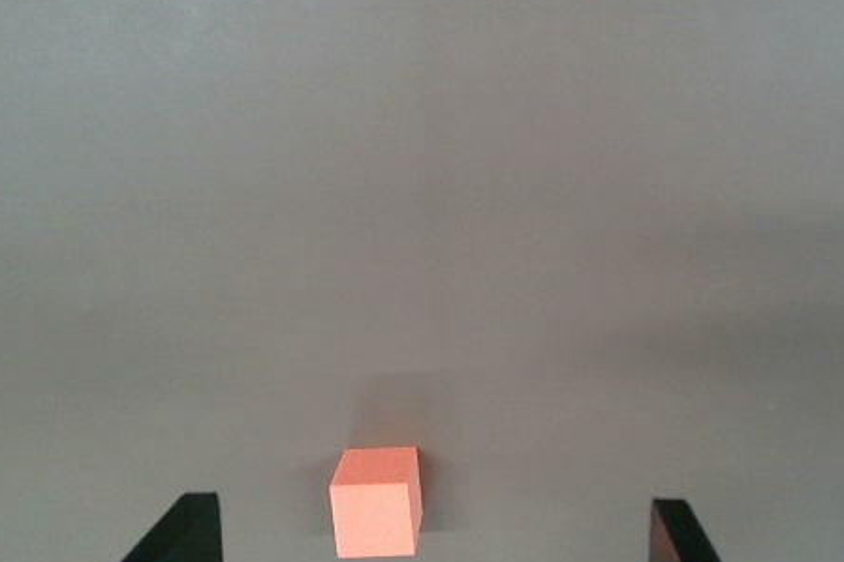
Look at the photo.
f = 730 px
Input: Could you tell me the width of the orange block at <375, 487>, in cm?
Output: Roughly 6.7 centimeters.
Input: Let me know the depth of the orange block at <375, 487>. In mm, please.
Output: It's 551 millimeters away.
